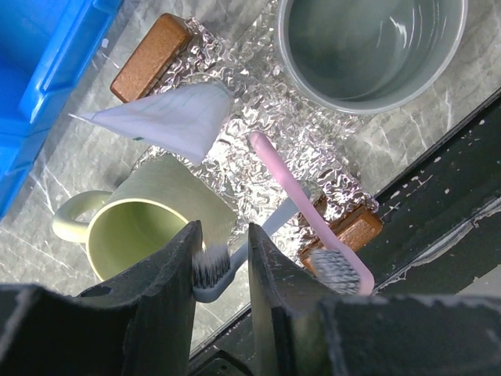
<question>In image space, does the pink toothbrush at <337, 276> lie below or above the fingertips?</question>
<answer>Below.</answer>
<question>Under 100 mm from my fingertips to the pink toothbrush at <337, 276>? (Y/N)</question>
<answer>Y.</answer>
